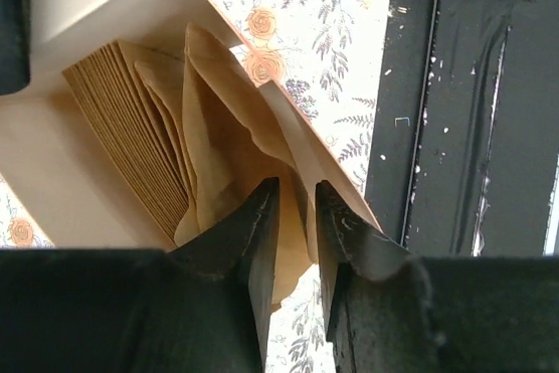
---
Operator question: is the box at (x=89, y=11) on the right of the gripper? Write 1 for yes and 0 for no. 0
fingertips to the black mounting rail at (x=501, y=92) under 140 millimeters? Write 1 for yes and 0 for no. 0
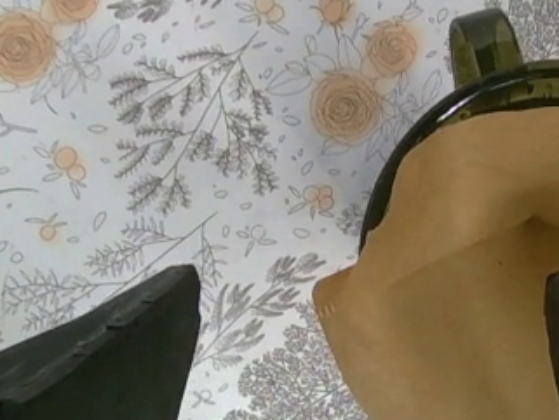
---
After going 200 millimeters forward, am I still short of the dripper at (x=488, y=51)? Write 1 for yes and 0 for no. 0
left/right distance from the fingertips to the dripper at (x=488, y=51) 32 millimeters right
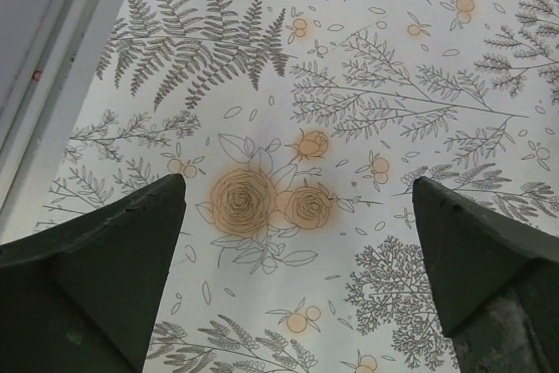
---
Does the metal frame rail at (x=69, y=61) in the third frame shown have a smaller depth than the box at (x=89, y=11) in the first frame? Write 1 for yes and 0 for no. 0
